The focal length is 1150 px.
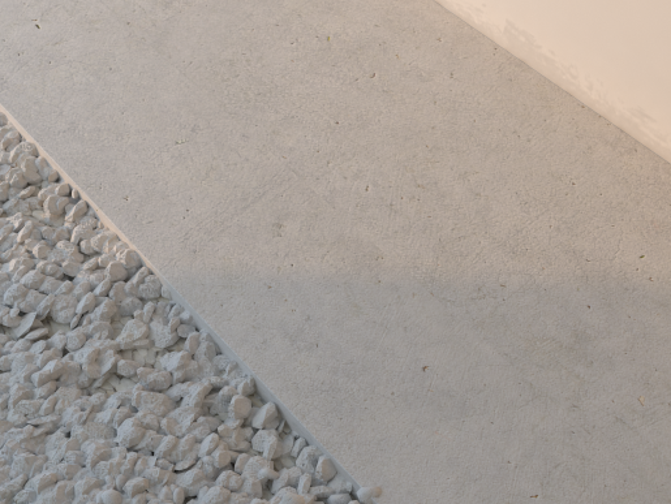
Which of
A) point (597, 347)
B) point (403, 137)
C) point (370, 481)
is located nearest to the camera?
point (370, 481)

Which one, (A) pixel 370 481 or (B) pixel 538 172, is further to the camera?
(B) pixel 538 172

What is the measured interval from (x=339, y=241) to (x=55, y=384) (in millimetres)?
655

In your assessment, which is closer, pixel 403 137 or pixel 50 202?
pixel 50 202

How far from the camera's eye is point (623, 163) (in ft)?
8.55

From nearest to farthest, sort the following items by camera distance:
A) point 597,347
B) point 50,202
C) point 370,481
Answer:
point 370,481 → point 597,347 → point 50,202

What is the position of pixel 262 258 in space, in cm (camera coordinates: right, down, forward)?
(-15, 1, 234)

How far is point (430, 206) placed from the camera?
97.5 inches

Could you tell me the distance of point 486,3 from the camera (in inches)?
112

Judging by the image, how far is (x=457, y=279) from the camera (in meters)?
2.34

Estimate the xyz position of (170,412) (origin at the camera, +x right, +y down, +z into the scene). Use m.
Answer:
(-0.31, 0.30, 2.12)

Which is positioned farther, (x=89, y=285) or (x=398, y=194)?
(x=398, y=194)

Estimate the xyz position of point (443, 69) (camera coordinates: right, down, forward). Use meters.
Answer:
(0.25, -0.43, 2.79)

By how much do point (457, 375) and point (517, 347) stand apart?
0.14 m

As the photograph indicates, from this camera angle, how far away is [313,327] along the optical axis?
2229 mm

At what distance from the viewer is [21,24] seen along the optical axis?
2809 millimetres

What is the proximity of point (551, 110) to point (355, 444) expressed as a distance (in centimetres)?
104

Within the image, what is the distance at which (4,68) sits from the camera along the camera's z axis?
106 inches

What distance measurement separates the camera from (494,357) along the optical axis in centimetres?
221

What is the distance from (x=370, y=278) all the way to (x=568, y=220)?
456 millimetres

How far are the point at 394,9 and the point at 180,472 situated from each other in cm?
141

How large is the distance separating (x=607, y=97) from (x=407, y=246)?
0.63 meters

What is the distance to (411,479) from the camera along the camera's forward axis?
2.02 metres
